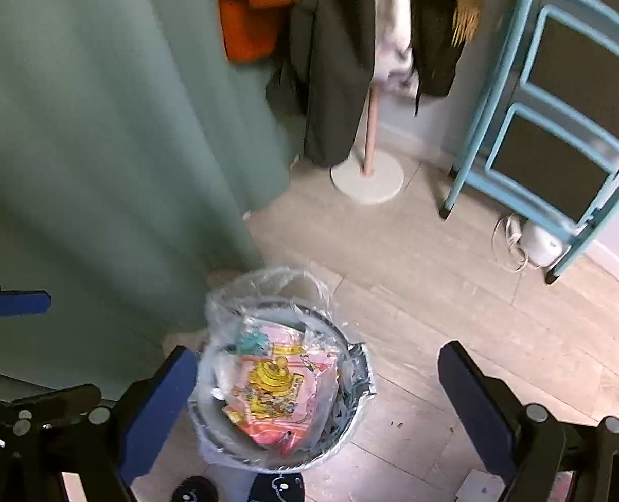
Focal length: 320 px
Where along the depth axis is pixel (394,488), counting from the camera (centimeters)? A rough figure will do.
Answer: 52cm
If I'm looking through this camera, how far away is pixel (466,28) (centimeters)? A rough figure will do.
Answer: 46cm
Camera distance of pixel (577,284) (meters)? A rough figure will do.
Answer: 0.69m
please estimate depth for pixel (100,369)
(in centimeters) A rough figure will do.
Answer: 41cm
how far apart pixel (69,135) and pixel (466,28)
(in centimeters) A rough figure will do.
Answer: 71cm
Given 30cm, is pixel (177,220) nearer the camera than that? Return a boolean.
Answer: False
